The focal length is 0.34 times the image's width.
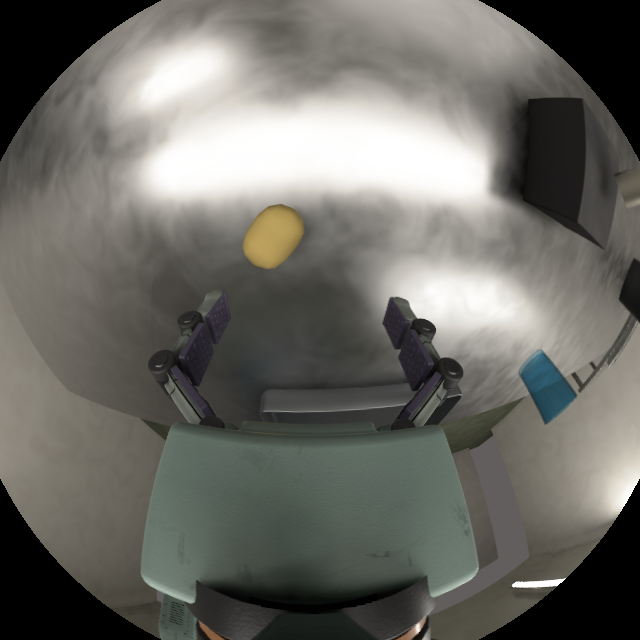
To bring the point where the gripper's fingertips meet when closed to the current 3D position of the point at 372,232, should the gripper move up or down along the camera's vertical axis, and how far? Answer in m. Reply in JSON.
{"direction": "up", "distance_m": 0.057}

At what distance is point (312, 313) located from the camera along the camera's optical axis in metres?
0.194

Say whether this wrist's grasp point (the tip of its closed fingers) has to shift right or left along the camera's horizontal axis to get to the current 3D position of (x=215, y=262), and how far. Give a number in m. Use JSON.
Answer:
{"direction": "left", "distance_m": 0.078}

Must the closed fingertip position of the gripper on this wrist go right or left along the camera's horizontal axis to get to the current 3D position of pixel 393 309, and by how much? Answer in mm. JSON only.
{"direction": "right", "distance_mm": 54}

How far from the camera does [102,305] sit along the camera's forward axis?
17.1 cm

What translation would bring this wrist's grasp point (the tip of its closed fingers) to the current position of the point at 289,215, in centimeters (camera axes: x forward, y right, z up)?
(-2.6, -1.0, 5.2)

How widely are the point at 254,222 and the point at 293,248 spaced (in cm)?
2.9

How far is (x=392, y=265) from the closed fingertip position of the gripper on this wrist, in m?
0.082

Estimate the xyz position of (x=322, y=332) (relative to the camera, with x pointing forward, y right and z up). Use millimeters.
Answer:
(208, 2, -12)

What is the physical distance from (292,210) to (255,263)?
0.040 meters

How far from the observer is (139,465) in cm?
196.4

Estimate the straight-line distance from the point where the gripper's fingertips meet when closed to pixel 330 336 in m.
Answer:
0.078

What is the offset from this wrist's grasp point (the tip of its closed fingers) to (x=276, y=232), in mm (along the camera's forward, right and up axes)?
(-26, -17, 41)

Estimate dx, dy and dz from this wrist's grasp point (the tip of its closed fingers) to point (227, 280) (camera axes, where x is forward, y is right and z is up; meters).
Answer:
(0.029, -0.070, 0.025)

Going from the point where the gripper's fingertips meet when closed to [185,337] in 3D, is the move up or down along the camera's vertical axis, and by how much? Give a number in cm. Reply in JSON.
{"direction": "down", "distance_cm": 1.7}

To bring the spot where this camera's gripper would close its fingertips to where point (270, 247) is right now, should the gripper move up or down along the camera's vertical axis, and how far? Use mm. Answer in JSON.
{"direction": "up", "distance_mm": 33}

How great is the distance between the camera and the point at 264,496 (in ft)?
0.110

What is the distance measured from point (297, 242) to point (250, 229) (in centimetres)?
3.0

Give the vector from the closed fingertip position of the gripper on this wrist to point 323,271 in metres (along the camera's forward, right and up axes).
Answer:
(0.030, 0.011, 0.030)

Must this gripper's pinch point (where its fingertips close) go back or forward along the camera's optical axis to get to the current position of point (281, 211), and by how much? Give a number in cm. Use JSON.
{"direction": "back", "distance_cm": 2.7}
